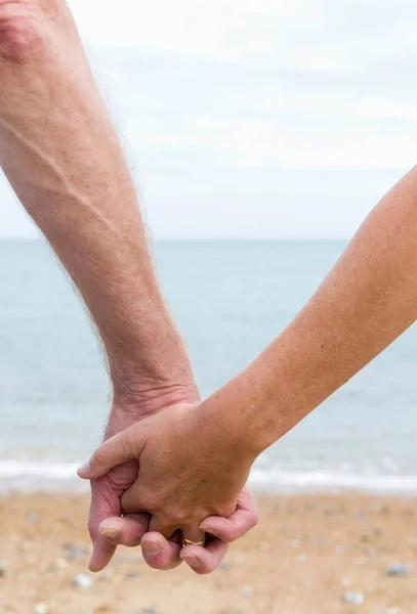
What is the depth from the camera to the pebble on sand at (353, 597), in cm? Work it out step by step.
Edges: (343, 596), (364, 600)
Actual size across the view ≈ 6.7 cm
Size in the image = sqrt((364 - 343)^2 + (600 - 596)^2) = 21 px
Focal length ≈ 880 px
Depth = focal length * actual size / size in the image = 880 * 6.7 / 21 = 280.8 cm
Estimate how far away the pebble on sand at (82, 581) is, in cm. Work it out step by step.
Edges: (73, 581), (93, 581)
Actual size across the view ≈ 6.8 cm
Size in the image = 93 - 73 = 20 px
Depth = focal length * actual size / size in the image = 880 * 6.8 / 20 = 299.2 cm
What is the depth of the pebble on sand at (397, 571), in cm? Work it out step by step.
Edges: (386, 570), (409, 570)
Actual size across the view ≈ 8.5 cm
Size in the image = 409 - 386 = 23 px
Depth = focal length * actual size / size in the image = 880 * 8.5 / 23 = 325.2 cm
